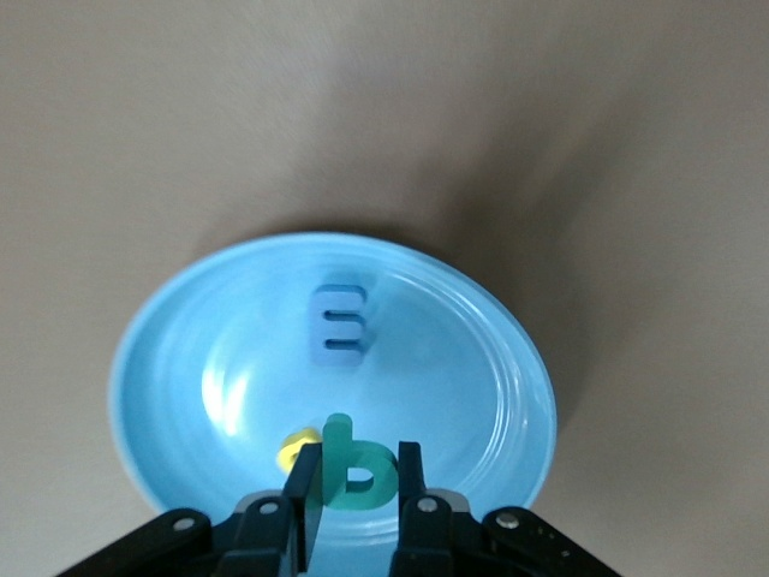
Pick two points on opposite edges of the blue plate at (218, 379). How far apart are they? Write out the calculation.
Physical size ≈ 18.2 cm
Opposite edges: (112, 380), (546, 372)
Size in pixels = √((546 - 112)² + (380 - 372)²) = 434 px
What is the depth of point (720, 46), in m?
0.165
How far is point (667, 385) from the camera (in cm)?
22.3
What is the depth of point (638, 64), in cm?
16.8
